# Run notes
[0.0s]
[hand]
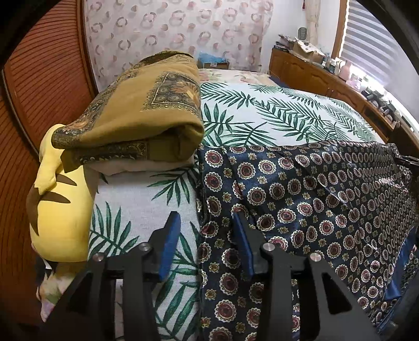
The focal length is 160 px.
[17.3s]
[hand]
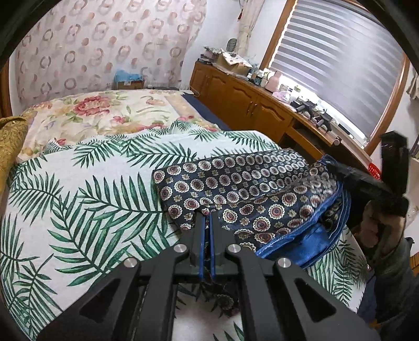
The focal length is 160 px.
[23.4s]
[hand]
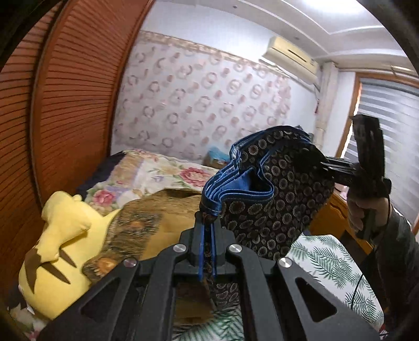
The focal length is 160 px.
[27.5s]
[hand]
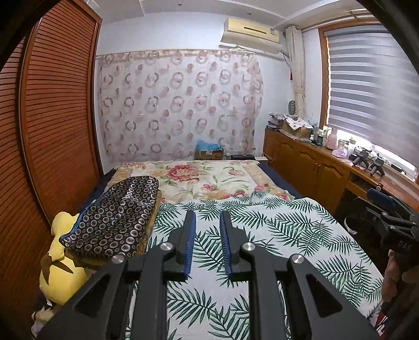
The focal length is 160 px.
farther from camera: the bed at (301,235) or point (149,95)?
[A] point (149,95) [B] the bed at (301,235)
A
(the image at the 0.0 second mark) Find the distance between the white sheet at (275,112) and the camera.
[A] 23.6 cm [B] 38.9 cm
A
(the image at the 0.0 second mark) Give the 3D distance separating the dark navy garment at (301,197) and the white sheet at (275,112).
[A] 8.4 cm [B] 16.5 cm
B
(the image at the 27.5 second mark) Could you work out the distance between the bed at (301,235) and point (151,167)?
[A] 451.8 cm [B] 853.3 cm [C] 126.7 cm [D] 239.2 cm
C
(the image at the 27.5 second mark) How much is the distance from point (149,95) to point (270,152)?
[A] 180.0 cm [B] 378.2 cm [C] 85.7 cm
A
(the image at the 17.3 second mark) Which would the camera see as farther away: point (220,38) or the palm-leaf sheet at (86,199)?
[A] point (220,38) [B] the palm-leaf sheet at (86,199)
A
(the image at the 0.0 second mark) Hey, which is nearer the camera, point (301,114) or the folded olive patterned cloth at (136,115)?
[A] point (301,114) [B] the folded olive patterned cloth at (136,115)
B
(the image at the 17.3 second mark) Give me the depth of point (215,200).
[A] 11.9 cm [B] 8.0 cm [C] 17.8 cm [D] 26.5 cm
C
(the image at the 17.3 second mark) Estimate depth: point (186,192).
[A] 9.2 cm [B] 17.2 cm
B
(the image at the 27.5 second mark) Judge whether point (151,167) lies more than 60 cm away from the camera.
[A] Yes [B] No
A
